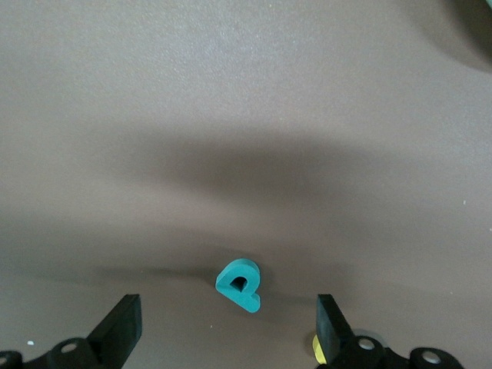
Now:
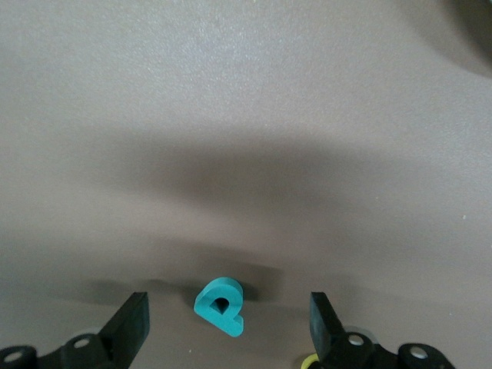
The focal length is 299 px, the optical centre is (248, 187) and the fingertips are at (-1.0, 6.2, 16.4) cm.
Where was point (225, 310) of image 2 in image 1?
[244, 288]
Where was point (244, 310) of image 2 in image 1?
[261, 288]
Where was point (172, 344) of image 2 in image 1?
[195, 319]
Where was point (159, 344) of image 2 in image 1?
[183, 319]
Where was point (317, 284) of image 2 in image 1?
[325, 269]
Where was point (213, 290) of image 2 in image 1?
[233, 270]
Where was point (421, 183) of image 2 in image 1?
[424, 171]
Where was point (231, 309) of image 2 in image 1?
[249, 287]
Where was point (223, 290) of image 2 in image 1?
[242, 270]
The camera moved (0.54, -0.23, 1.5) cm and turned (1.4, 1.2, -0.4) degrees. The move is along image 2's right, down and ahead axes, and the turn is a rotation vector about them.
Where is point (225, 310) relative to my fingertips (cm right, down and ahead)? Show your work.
Match in image 1: (244, 288)
Lens distortion: small
Without the rotation = (244, 288) rotated by (-1.4, -1.2, 0.4) degrees = (237, 296)
Shift in y = 296 - 310 = -14 px
Pixels from centre = 296 - 187 = 109 px
Depth = (focal length * move down - pixels from centre * move ahead) / shift = (299 * (-0.23) - 109 * 1.5) / (-14) = (-68.77 - 163.5) / (-14) = -232.27 / (-14) = 16.6 cm
Right of the camera = (x - centre x) * depth / focal length = (225 - 248) * 16.6 / 299 = -1.3 cm
Down from the camera = (y - centre y) * depth / focal length = (310 - 187) * 16.6 / 299 = 6.8 cm
From the fingertips = (right, down, depth) - fingertips = (-1.3, 6.8, 16.6) - (-1.0, 6.2, 16.4) = (-0.3, 0.6, 0.2) cm
Between the fingers? yes
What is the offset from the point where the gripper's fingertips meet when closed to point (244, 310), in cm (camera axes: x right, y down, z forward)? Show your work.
Match in image 1: (261, 288)
Lens distortion: small
Without the rotation = (261, 288) rotated by (-1.4, -1.2, 0.4) degrees = (254, 296)
Shift in y = 296 - 310 = -14 px
Pixels from centre = 296 - 187 = 109 px
Depth = (focal length * move down - pixels from centre * move ahead) / shift = (299 * (-0.23) - 109 * 1.5) / (-14) = (-68.77 - 163.5) / (-14) = -232.27 / (-14) = 16.6 cm
Right of the camera = (x - centre x) * depth / focal length = (244 - 248) * 16.6 / 299 = -0.2 cm
Down from the camera = (y - centre y) * depth / focal length = (310 - 187) * 16.6 / 299 = 6.8 cm
From the fingertips = (right, down, depth) - fingertips = (-0.2, 6.8, 16.6) - (-1.0, 6.2, 16.4) = (0.8, 0.6, 0.2) cm
Between the fingers? yes
